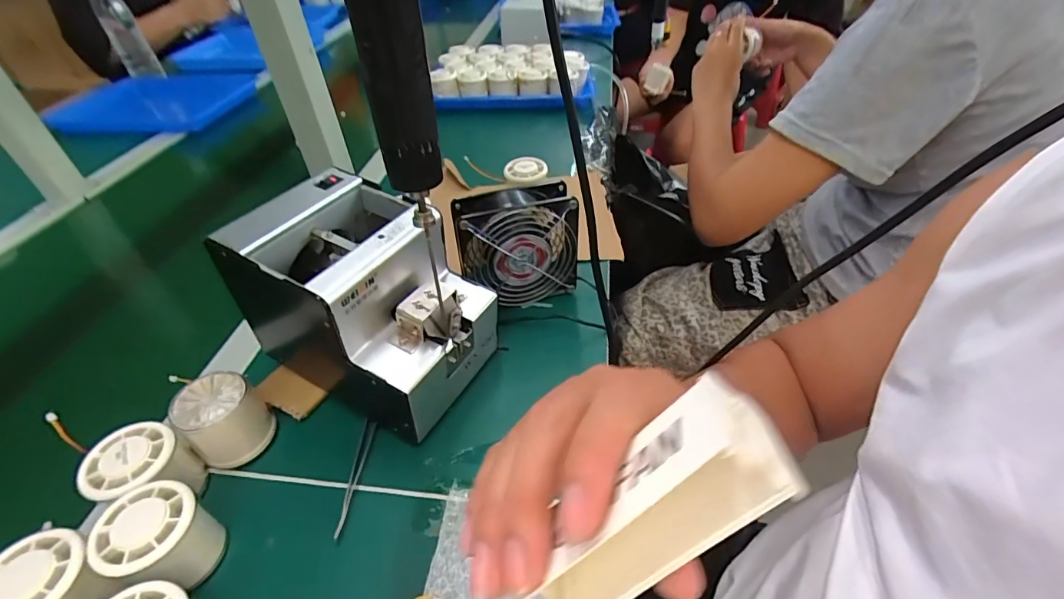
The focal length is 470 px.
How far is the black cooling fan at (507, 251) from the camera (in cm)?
48.4
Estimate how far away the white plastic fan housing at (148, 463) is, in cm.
34.5
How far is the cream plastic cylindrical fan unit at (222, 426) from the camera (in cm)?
38.3
